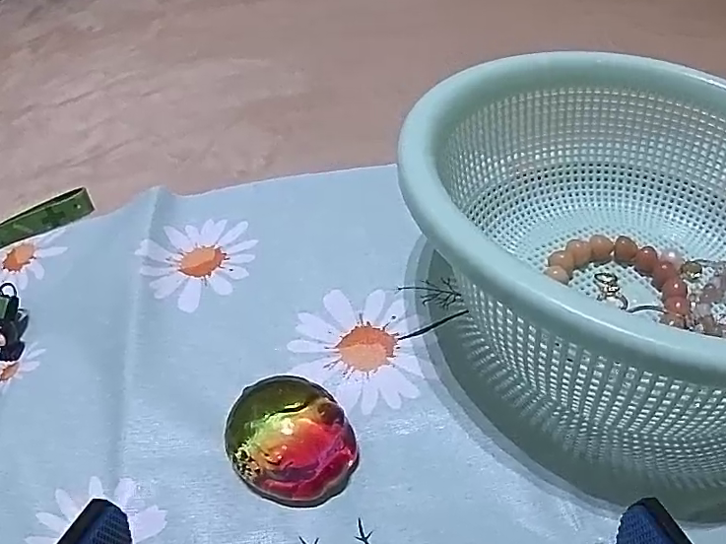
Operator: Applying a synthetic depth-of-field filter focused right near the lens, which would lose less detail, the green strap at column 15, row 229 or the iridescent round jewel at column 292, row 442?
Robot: the iridescent round jewel
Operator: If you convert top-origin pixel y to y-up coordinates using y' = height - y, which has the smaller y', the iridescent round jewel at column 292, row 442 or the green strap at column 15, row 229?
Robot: the iridescent round jewel
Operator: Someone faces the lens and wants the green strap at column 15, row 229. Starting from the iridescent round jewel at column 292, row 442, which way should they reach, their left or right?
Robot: right
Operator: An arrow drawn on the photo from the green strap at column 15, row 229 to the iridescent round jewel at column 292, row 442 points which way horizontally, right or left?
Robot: right
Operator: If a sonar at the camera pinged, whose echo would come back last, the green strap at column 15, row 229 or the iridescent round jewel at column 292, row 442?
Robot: the green strap
